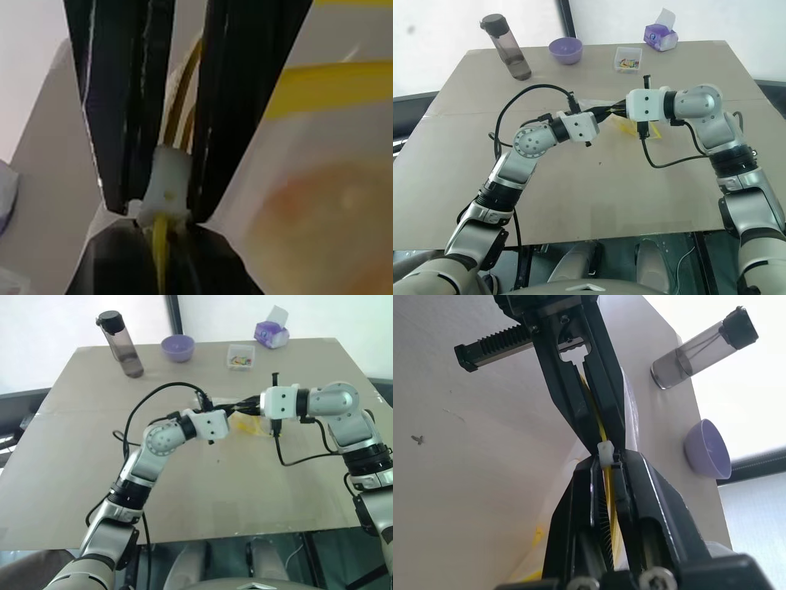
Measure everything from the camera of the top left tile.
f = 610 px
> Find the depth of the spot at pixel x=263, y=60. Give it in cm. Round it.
9
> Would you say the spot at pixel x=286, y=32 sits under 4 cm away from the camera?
Nope.
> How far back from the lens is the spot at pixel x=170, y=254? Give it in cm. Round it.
8
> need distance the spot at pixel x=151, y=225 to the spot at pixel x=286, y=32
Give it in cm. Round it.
3
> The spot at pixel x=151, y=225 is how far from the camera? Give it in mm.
82
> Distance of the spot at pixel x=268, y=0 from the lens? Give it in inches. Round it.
4
